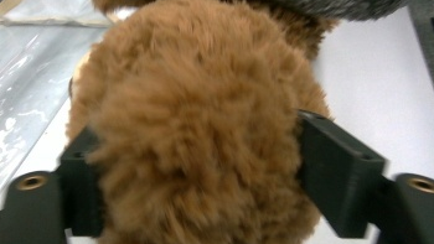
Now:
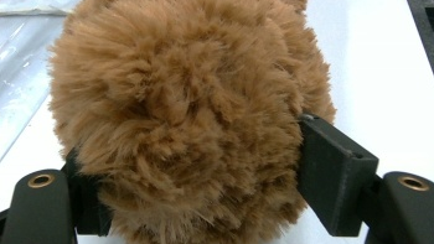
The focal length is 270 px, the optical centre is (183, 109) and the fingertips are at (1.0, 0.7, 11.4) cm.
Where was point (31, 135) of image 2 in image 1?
[48, 142]
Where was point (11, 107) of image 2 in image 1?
[28, 114]
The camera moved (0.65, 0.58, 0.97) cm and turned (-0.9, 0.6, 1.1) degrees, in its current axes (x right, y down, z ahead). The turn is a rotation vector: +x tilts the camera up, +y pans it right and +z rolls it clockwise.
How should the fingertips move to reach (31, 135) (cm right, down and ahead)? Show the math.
In image 1: (48, 142)
Lens distortion: small
Without the rotation = (48, 142) rotated by (0.9, -0.6, -1.1) degrees = (45, 140)
Parallax in x = 45 - 31 = 14 px
Pixels from centre = 45 - 183 = -138 px
Depth = (focal length * move right - pixels from centre * move ahead) / parallax = (270 * 0.65 - (-138) * 0.97) / 14 = (175.5 - (-133.86)) / 14 = 309.36 / 14 = 22.1 cm
Right of the camera = (x - centre x) * depth / focal length = (31 - 183) * 22.1 / 270 = -12.4 cm
Down from the camera = (y - centre y) * depth / focal length = (135 - 109) * 22.1 / 270 = 2.1 cm
Offset = (right, down, depth) - fingertips = (-12.4, 2.1, 22.1) - (1.0, 0.7, 11.4) = (-13.4, 1.4, 10.7) cm
Is that point where the fingertips would close? no
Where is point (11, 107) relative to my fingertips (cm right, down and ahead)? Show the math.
In image 1: (28, 114)
Lens distortion: small
Without the rotation = (28, 114) rotated by (0.9, -0.6, -1.1) degrees = (24, 113)
Parallax in x = 24 - 11 = 13 px
Pixels from centre = 24 - 183 = -159 px
Depth = (focal length * move right - pixels from centre * move ahead) / parallax = (270 * 0.65 - (-159) * 0.97) / 13 = (175.5 - (-154.23)) / 13 = 329.73 / 13 = 25.4 cm
Right of the camera = (x - centre x) * depth / focal length = (11 - 183) * 25.4 / 270 = -16.2 cm
Down from the camera = (y - centre y) * depth / focal length = (107 - 109) * 25.4 / 270 = -0.2 cm
Offset = (right, down, depth) - fingertips = (-16.2, -0.2, 25.4) - (1.0, 0.7, 11.4) = (-17.2, -0.9, 14.0) cm
Is that point where the fingertips would close? no
